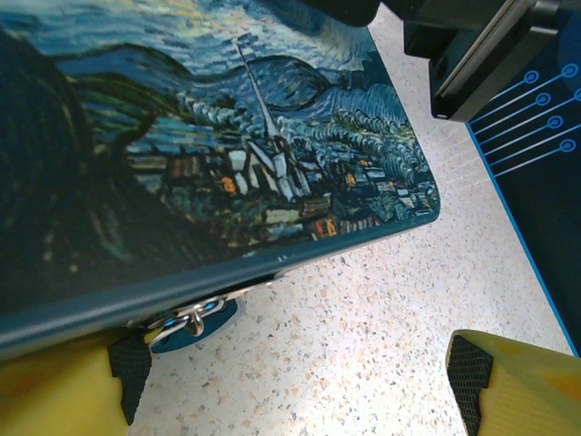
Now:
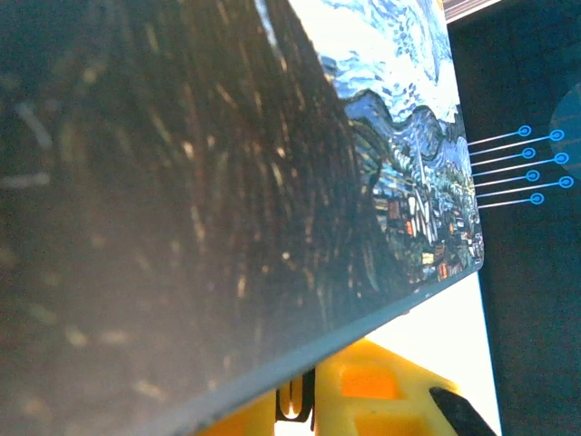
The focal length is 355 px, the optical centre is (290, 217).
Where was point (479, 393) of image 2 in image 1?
hidden
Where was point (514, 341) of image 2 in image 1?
out of view
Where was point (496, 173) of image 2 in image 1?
[514, 129]
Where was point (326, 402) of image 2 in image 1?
moved
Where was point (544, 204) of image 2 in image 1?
[577, 150]
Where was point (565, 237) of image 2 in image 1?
out of view
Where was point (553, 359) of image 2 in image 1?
out of view
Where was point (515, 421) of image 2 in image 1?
out of view
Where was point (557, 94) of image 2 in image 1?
[557, 26]
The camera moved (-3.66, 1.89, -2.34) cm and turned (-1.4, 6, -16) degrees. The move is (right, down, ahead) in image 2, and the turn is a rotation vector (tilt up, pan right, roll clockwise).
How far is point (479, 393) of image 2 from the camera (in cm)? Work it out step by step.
Match in image 1: hidden, so can't triangulate
Depth ≈ 42.2 cm
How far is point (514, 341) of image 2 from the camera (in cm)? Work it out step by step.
Match in image 1: out of view, so can't triangulate
Depth ≈ 54.4 cm
